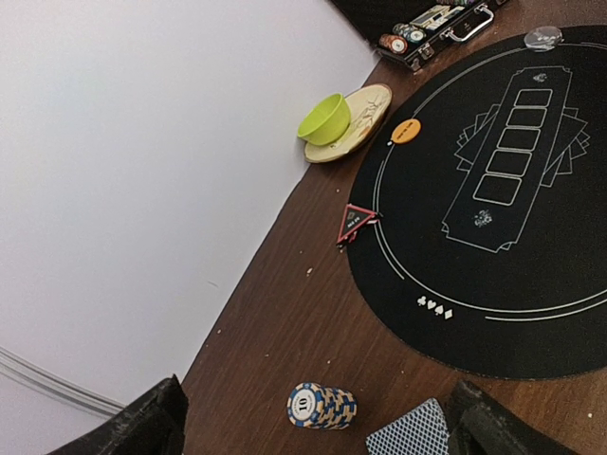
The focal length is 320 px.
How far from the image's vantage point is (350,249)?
39.3cm

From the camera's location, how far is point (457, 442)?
0.08 meters

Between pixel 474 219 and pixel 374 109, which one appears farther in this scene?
pixel 374 109

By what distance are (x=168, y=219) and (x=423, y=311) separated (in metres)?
0.41

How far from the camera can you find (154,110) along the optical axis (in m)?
0.45

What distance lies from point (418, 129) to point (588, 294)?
1.045 ft

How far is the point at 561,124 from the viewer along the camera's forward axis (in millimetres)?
249

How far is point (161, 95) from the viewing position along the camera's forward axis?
453 mm

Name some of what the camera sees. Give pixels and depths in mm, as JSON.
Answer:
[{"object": "grey-blue-backed playing card", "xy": [408, 436], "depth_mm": 201}]

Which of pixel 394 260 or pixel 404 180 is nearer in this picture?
pixel 394 260

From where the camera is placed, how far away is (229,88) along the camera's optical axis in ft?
1.69

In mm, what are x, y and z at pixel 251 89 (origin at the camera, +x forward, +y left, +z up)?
(538, 110, 271)

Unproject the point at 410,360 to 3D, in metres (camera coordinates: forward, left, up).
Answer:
(0.257, -0.086, -0.108)

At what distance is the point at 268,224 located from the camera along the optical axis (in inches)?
23.27

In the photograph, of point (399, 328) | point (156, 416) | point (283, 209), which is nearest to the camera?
point (156, 416)

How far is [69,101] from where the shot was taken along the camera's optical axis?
0.37m

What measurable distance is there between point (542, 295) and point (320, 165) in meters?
0.45

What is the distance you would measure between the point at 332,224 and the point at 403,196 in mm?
118
